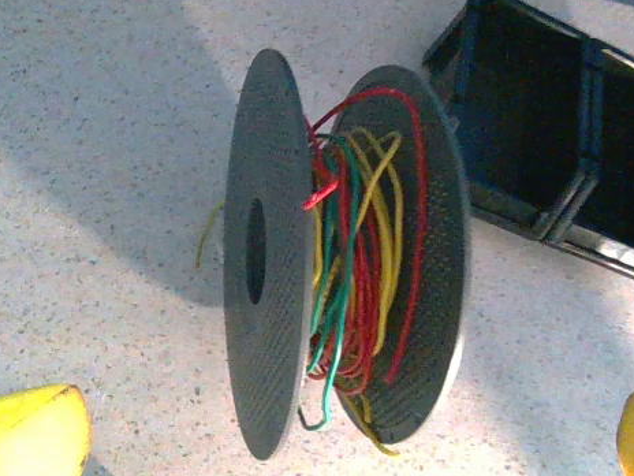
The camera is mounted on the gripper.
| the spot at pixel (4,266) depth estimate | 0.332 metres |
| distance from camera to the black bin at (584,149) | 0.395 metres |
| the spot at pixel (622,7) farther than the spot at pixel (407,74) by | 0.345 metres |
